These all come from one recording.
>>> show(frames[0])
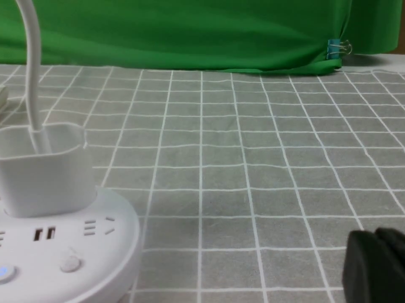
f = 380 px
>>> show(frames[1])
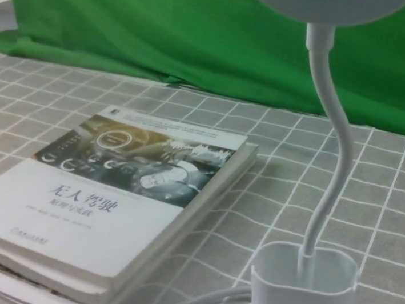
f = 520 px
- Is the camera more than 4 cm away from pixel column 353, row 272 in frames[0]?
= Yes.
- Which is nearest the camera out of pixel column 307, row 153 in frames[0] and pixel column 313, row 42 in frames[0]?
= pixel column 307, row 153 in frames[0]
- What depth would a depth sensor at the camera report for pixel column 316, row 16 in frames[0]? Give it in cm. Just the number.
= 59.1
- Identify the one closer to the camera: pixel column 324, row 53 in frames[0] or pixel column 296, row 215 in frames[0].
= pixel column 296, row 215 in frames[0]
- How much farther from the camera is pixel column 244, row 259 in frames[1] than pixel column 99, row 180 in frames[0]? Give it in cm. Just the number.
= 6.8
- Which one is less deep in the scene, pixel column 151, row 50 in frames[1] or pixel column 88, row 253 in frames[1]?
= pixel column 88, row 253 in frames[1]
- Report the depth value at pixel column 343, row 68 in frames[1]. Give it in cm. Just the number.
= 65.3
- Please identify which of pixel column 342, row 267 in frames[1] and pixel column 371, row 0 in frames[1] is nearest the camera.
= pixel column 371, row 0 in frames[1]
